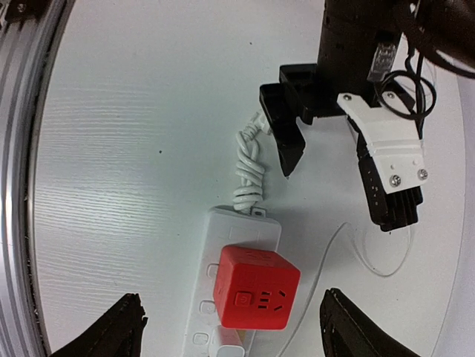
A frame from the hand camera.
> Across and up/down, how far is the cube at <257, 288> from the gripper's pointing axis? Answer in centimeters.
right 2.1 / down 7.5
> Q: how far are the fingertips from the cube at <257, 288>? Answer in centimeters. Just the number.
10.6
